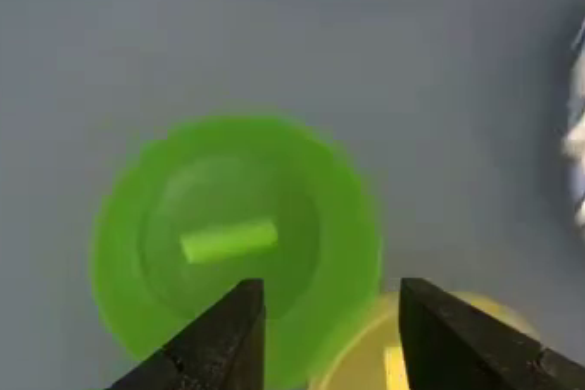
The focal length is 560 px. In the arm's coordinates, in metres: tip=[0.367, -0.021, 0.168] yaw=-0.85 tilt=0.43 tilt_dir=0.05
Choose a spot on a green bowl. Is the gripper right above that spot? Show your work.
Green bowl: pixel (237, 204)
Going straight down, the gripper lands at: (208, 240)
Error right in the picture ~ 0.014 m
Error up in the picture ~ 0.017 m
Picture right, in the arm's axes = (cos(yaw), sin(yaw)) = (cos(-0.85), sin(-0.85)) = (0.660, -0.751)
Picture up, in the arm's axes = (-sin(yaw), cos(yaw)) = (0.751, 0.660)
Move = error right * picture right + error up * picture up = 0.014 * (0.660, -0.751) + 0.017 * (0.751, 0.660) = (0.022, 0.001) m
Goal = tip + move = (0.367, -0.021) + (0.022, 0.001) = (0.389, -0.020) m
Length of the move = sqrt(0.022**2 + 0.001**2) = 0.022 m
Lined up (within 0.02 m)? 0.022 >= 0.02, so no
